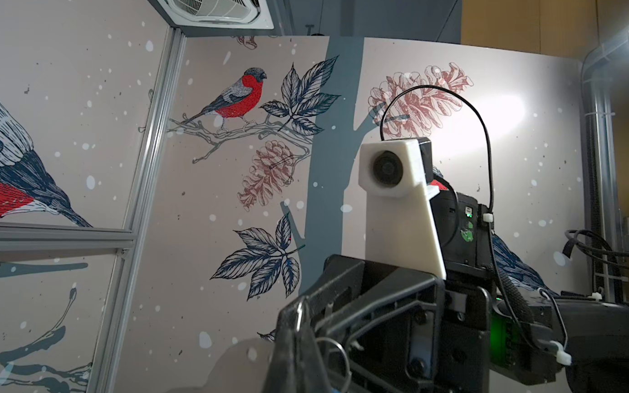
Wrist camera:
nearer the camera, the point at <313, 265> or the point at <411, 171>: point at <411, 171>
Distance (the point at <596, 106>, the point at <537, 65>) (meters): 0.144
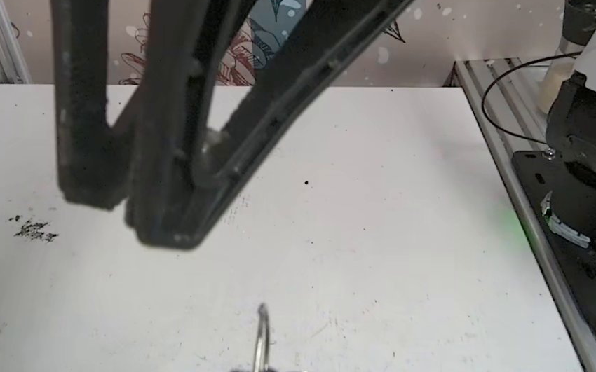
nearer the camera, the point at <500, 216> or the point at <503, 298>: point at <503, 298>
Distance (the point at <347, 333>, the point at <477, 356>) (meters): 0.096
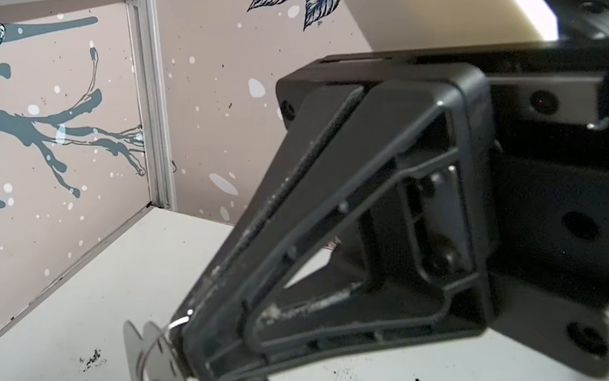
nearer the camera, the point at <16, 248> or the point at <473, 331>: point at <473, 331>
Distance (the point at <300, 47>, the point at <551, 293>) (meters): 0.603
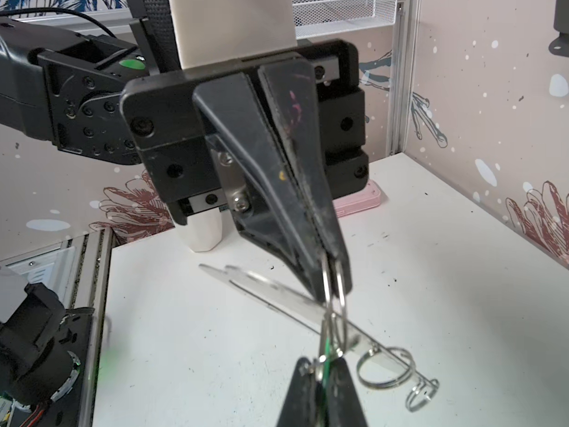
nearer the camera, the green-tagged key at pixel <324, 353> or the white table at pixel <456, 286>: green-tagged key
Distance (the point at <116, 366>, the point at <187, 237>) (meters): 0.210
